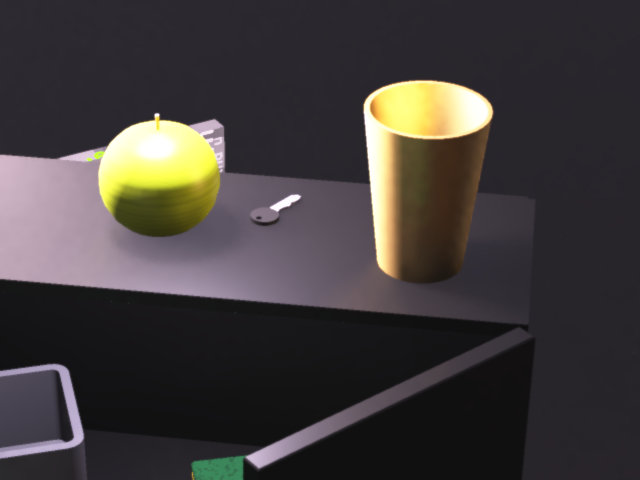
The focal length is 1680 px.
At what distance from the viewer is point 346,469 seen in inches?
36.51

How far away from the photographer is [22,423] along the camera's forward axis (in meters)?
1.251

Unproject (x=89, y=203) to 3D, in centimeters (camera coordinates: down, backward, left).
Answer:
(-2.4, -111.6, 15.3)

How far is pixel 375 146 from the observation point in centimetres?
99.8

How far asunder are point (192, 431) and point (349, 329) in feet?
0.517

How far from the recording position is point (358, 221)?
1.101m

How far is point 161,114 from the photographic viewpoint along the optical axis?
15.226ft

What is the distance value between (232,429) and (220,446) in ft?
0.055

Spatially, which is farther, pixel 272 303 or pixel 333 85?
pixel 333 85

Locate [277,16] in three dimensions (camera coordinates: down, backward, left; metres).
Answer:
(-0.695, -5.227, 0.132)

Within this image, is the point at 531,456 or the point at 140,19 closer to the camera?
the point at 531,456

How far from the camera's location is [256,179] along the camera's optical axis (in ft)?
3.764

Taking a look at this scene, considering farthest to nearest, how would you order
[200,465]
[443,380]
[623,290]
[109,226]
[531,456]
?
[623,290]
[531,456]
[200,465]
[109,226]
[443,380]

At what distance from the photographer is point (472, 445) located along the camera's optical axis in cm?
99.5

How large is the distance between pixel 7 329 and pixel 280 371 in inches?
8.07

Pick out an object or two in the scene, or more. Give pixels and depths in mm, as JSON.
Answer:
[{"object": "cup", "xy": [424, 175], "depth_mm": 988}]

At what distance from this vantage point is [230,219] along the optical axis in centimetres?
110.1

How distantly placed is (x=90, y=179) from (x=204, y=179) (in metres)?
0.126
